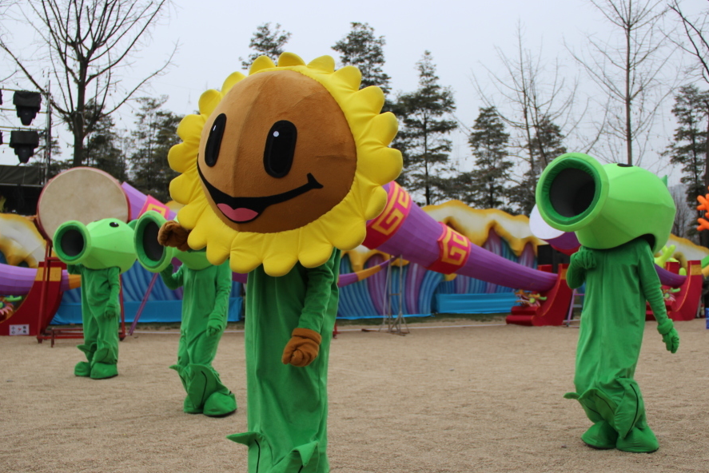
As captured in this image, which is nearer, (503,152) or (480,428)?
(480,428)

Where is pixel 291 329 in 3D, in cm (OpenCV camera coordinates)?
(-26, 38, 253)

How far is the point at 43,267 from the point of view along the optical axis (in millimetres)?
10390

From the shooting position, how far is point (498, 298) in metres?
14.7

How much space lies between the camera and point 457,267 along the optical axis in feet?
37.0

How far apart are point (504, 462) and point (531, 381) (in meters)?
2.94

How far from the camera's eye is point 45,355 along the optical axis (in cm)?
837

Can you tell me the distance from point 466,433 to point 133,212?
8276mm

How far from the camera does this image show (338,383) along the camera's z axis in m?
6.40

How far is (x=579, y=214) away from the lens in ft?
12.8

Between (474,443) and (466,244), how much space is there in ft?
24.2

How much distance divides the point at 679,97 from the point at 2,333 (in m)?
29.8

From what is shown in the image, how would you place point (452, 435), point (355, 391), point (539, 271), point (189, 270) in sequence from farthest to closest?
point (539, 271) → point (355, 391) → point (189, 270) → point (452, 435)

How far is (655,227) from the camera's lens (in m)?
3.98

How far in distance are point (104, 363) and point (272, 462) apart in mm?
4957

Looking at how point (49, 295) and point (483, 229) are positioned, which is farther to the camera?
point (483, 229)

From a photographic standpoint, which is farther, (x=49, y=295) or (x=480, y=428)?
(x=49, y=295)

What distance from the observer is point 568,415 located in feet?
16.0

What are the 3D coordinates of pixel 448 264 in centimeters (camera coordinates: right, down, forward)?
(171, 50, 1107)

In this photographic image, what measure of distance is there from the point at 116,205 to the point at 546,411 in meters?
8.17

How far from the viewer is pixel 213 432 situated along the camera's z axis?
4421 mm

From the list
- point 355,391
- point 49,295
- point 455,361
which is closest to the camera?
point 355,391

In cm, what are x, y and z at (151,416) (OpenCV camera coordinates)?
(-161, 143, 489)
